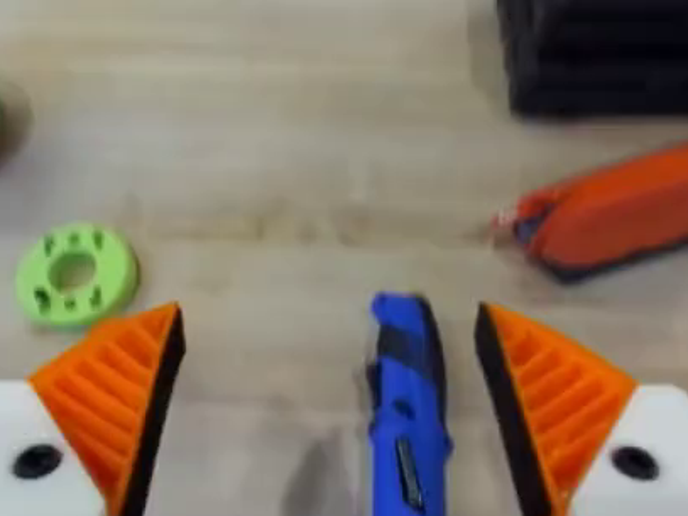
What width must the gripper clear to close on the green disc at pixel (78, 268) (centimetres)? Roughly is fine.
9cm
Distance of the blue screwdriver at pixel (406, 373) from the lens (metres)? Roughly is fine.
0.42m
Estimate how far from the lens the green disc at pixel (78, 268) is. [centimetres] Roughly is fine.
50cm
